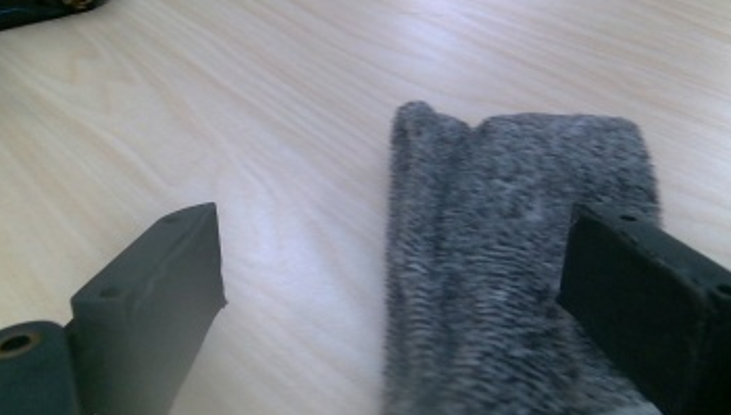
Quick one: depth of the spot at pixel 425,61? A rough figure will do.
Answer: Approx. 249 mm.
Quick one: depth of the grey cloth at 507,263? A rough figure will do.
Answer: Approx. 151 mm.
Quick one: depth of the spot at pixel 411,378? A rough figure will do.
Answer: Approx. 144 mm.
